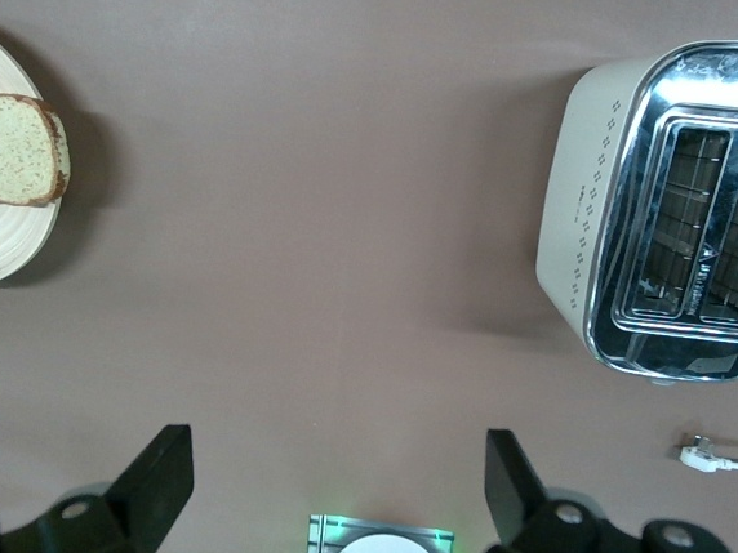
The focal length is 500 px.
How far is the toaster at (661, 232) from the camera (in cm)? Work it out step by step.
Physical span: about 24.3 cm
Edge pixels: (661, 57), (661, 380)
Apparent span = 380 - 57 = 323 px
Distance = focal length * physical span / apparent span = 500 * 24.3 / 323 = 37.6 cm
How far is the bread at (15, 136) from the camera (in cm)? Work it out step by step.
Physical span: about 11.3 cm
Edge pixels: (15, 94), (15, 204)
Apparent span = 204 - 94 = 110 px
Distance = focal length * physical span / apparent span = 500 * 11.3 / 110 = 51.4 cm
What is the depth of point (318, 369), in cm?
61.0
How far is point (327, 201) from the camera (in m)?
0.549
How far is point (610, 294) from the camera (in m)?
0.377
